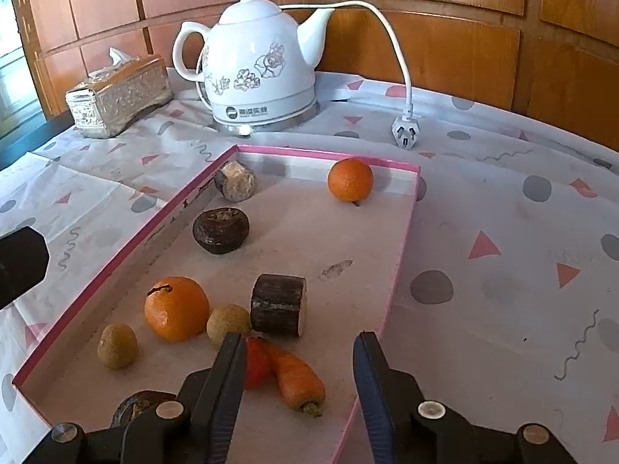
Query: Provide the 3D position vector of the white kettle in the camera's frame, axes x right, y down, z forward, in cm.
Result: -4.5, -22.0, 38.7
